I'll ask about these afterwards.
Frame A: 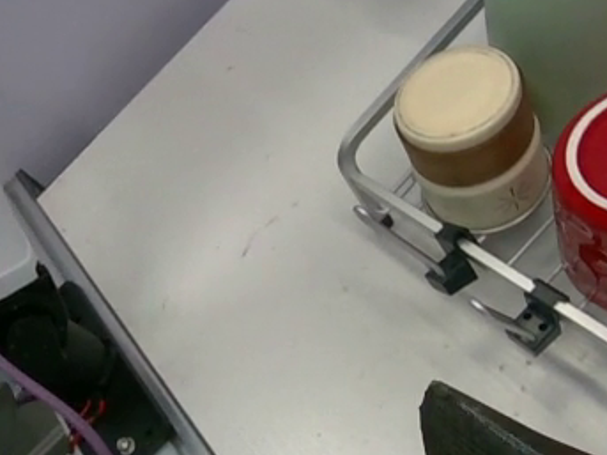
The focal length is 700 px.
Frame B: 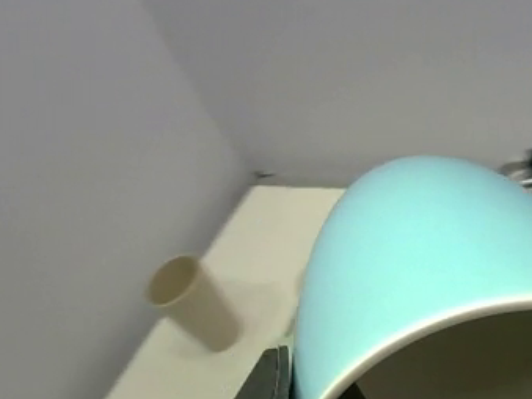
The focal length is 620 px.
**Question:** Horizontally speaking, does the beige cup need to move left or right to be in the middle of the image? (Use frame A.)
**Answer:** Left.

